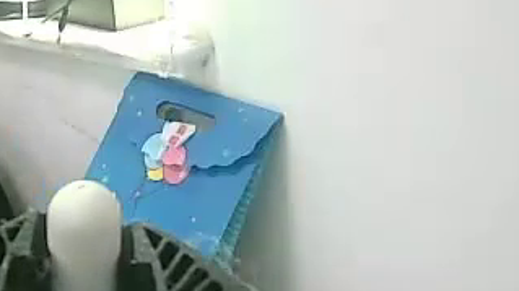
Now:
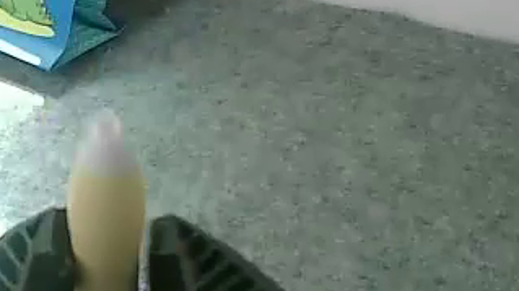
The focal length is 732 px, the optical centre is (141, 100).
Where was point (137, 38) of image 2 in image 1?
out of view
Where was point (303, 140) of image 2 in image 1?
out of view
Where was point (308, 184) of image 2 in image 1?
out of view
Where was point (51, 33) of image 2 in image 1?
out of view
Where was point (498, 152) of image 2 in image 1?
out of view
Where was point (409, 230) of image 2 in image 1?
out of view
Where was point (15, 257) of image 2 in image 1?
on the gripper
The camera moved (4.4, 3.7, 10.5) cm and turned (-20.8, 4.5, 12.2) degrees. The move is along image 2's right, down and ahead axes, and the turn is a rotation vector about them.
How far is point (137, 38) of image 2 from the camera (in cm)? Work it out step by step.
Same point in image 1: out of view, so can't triangulate
Depth by eye ≈ 57.8 cm
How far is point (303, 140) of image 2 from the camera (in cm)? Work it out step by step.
Same point in image 1: out of view, so can't triangulate
Depth by eye ≈ 44.8 cm
